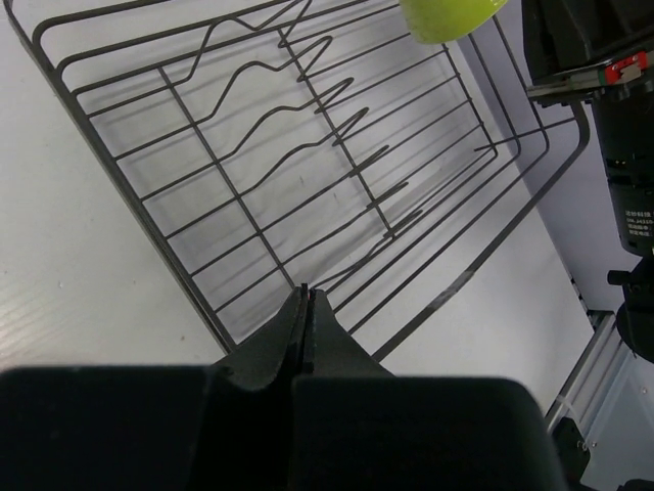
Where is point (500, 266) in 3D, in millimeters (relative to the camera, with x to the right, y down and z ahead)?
(210, 22, 479)

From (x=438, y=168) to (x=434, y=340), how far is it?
0.613ft

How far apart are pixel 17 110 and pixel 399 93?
335 mm

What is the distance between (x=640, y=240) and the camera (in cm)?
24.2

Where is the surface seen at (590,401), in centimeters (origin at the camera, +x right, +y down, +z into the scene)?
(36.3, 21.0, 54.2)

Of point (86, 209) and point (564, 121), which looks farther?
point (564, 121)

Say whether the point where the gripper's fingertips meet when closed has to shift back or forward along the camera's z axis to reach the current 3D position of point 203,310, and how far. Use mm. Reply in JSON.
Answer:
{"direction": "forward", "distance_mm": 149}

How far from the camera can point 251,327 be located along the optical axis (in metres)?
0.32

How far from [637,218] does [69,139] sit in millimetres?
365

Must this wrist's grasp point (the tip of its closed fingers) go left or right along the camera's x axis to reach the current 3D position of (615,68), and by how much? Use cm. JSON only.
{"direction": "right", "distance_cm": 14.2}

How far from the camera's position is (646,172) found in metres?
0.22

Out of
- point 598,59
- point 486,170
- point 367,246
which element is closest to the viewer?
point 598,59

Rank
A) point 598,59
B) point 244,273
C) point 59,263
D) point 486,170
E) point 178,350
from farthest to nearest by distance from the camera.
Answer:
point 486,170, point 244,273, point 178,350, point 59,263, point 598,59

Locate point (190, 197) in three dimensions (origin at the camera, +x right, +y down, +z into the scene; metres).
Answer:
(-0.103, -0.038, 0.304)

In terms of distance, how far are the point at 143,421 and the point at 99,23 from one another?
34.2 centimetres

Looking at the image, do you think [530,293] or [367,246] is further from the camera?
[530,293]

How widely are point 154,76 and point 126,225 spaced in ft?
0.38

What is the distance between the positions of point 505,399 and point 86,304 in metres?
0.29

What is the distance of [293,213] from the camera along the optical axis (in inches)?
13.68

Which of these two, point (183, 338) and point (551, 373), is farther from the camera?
point (551, 373)

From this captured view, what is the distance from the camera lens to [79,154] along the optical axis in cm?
26.9

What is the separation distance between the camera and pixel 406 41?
440 mm

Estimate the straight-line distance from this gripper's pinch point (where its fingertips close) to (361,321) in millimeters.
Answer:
229

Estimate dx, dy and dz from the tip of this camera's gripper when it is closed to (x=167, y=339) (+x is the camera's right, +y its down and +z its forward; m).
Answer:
(-0.107, 0.047, 0.135)

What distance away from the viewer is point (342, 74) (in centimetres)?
39.1

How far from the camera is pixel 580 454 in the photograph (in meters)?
0.50

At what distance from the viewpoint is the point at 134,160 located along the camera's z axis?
286mm
